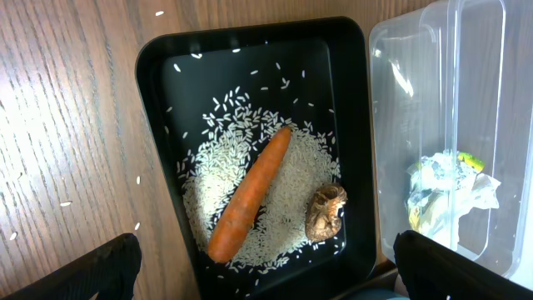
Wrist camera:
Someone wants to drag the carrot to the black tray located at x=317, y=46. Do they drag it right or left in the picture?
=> Right.
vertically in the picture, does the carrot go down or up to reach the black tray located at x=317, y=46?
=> Up.
